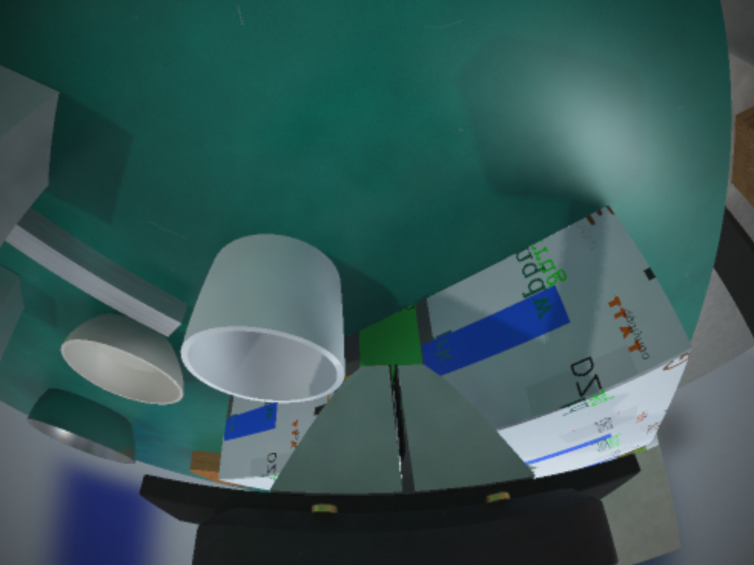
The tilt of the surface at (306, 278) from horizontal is 87°.
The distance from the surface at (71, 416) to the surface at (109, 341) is 22 cm.
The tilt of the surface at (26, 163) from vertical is 0°.
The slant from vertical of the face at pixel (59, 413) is 14°.
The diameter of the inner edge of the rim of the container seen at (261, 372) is 5 cm.
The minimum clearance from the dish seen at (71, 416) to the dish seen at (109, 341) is 14 cm.
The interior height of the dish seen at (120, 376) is 2 cm.
